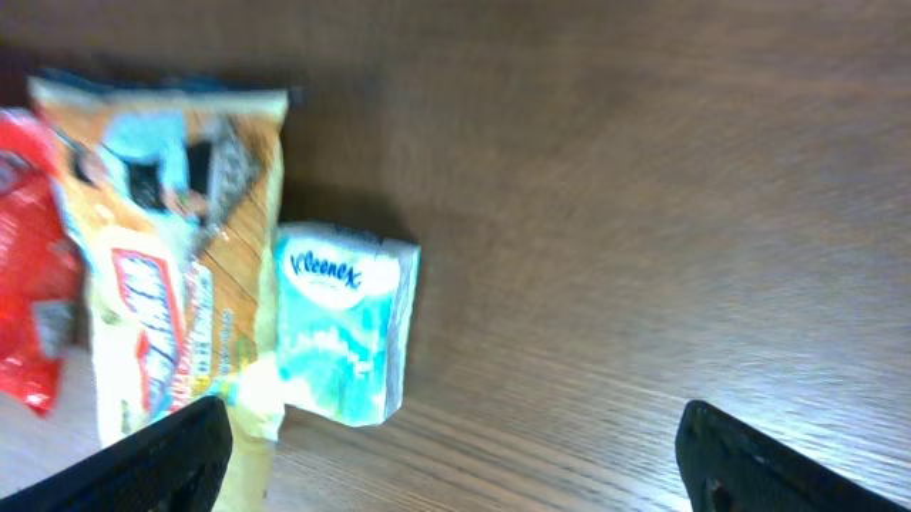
**Work out how far the gripper fingertips are from the red bag at (39, 255).
A) 26.7 cm
B) 58.3 cm**
A

